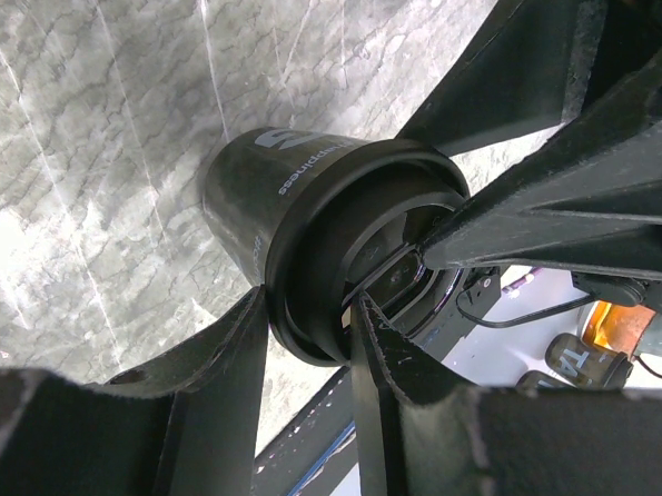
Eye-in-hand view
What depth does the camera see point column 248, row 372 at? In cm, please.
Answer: Approx. 11.0 cm.
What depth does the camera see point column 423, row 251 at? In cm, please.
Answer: Approx. 14.1 cm.
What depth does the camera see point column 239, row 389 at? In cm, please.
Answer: Approx. 10.0 cm.
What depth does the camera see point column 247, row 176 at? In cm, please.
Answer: Approx. 16.9 cm.
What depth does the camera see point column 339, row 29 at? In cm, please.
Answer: Approx. 22.3 cm.
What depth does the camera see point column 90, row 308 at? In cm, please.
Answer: Approx. 19.5 cm.
